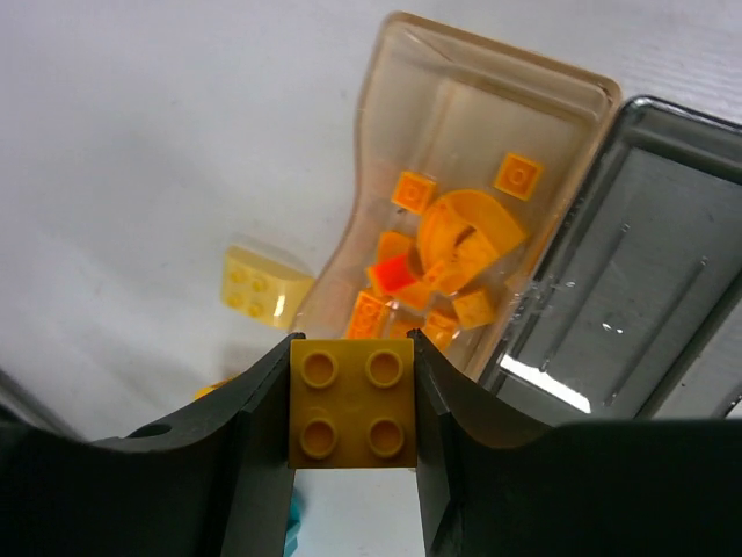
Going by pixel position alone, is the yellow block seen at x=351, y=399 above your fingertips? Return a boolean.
false

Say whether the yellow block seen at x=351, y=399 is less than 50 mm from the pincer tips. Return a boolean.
true

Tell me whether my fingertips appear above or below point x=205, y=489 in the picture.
above

